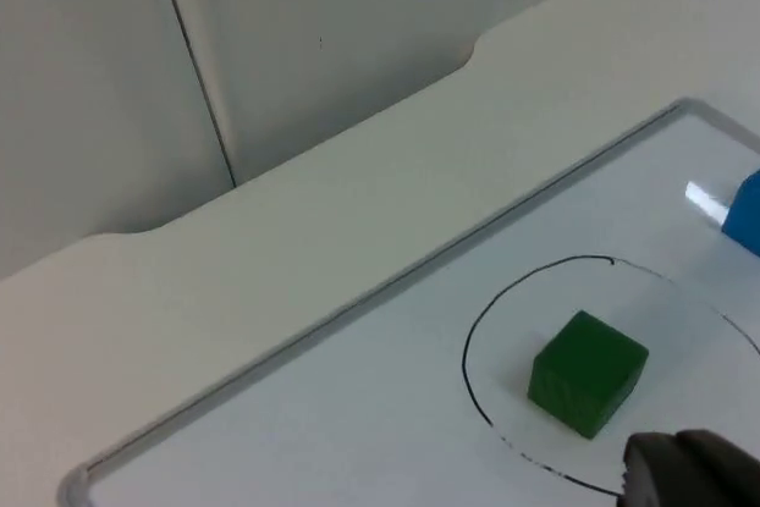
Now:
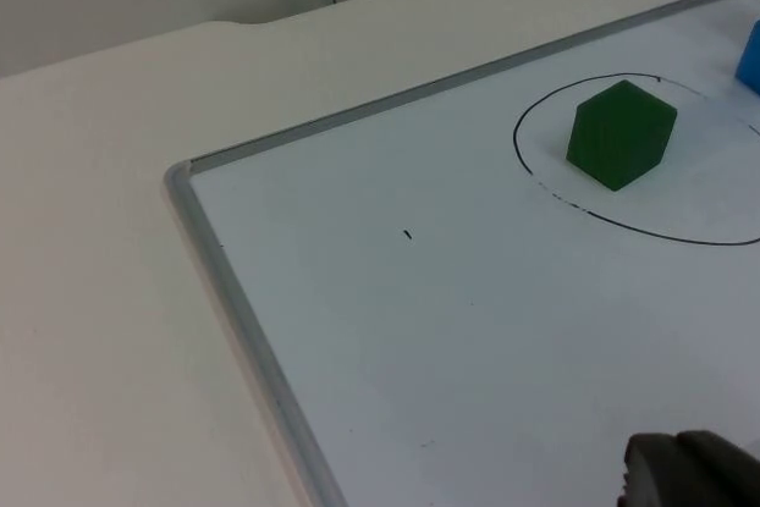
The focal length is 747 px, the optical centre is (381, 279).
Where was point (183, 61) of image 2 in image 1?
[66, 304]
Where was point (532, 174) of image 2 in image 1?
[491, 424]
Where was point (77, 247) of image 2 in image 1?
out of view
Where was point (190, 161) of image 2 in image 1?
[85, 469]
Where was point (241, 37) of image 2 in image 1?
[131, 257]
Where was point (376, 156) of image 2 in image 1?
[309, 422]
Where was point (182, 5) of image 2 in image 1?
[55, 228]
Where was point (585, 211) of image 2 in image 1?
[561, 476]
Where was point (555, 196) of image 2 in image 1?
[523, 456]
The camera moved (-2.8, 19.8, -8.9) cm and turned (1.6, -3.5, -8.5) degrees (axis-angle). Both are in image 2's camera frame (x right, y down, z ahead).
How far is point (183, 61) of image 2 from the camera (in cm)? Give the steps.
Match in image 1: (66, 304)
Lens distortion: small
With the camera's turn undone = (66, 304) rotated by (-1.6, 3.5, 8.5) degrees = (116, 282)
Disparity in y = 282 − 61 = 221 px
Pixels from centre = 282 − 279 = 3 px
Depth = (focal length × move down − pixels from centre × move ahead) ÷ disparity = (747 × 19.8 − 3 × (-8.9)) ÷ 221 = (14790.6 − (-26.7)) ÷ 221 = 14817.3 ÷ 221 = 67.0 cm
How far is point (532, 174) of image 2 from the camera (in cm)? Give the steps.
Match in image 1: (491, 424)
Lens distortion: small
With the camera's turn undone = (491, 424) rotated by (-1.6, 3.5, 8.5) degrees = (514, 466)
Disparity in y = 466 − 174 = 292 px
Pixels from centre = 466 − 279 = 187 px
Depth = (focal length × move down − pixels from centre × move ahead) ÷ disparity = (747 × 19.8 − 187 × (-8.9)) ÷ 292 = (14790.6 − (-1664.3)) ÷ 292 = 16454.9 ÷ 292 = 56.4 cm
